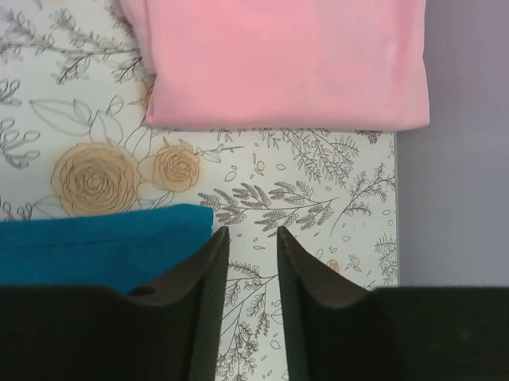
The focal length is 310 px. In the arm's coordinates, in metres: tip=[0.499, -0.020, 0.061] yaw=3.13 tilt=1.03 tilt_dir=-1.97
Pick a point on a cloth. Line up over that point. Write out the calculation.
Cloth: pixel (292, 63)
Going straight down, the gripper lands at: (212, 228)
Offset right in the image ~ 0.039 m
Offset up in the image ~ 0.099 m
Image right, in the arm's axes = (cos(yaw), sin(yaw)) = (cos(3.13), sin(3.13)) = (-1.000, 0.012)
Image up, in the arm's axes = (-sin(yaw), cos(yaw)) = (-0.012, -1.000)
Move = offset right * image right + offset up * image up = 0.039 * (-1.000, 0.012) + 0.099 * (-0.012, -1.000) = (-0.040, -0.099) m
Goal = tip + move = (0.499, -0.020) + (-0.040, -0.099) = (0.459, -0.119) m
Distance to move = sqrt((-0.040)**2 + (-0.099)**2) = 0.107 m
Lined up already (within 0.02 m)? 0.107 >= 0.02, so no
